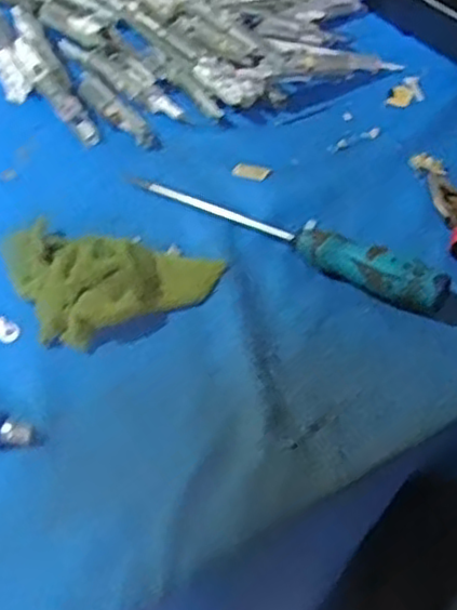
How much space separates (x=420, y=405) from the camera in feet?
1.43

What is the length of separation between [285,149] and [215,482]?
27.4cm

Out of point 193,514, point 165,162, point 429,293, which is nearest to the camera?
point 193,514

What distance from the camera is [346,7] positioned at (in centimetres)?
68.0

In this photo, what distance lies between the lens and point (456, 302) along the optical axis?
0.48 m

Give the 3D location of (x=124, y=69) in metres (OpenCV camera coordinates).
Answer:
(-0.083, -0.190, 0.615)

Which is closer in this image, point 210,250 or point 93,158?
point 210,250

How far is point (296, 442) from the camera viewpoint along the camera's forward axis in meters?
0.42

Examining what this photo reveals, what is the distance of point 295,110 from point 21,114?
21.5cm

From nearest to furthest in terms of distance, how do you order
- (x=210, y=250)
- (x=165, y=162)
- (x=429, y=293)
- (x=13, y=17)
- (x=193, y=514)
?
1. (x=193, y=514)
2. (x=429, y=293)
3. (x=210, y=250)
4. (x=165, y=162)
5. (x=13, y=17)

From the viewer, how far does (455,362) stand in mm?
454

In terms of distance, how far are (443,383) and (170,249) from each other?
0.669 feet

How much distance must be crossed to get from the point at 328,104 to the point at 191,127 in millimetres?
110

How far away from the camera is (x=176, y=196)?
54.4 centimetres

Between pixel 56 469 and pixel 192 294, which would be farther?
pixel 192 294

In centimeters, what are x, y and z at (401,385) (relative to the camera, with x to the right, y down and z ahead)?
(10.6, 4.9, 44.4)

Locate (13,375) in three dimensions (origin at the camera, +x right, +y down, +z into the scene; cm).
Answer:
(-12.8, 4.3, 45.3)

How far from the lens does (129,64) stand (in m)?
0.62

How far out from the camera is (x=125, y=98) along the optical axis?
591 mm

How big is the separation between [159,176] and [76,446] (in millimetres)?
225

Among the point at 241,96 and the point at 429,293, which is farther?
the point at 241,96

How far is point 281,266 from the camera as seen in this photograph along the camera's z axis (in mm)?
496

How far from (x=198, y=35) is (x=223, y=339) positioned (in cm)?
27.6
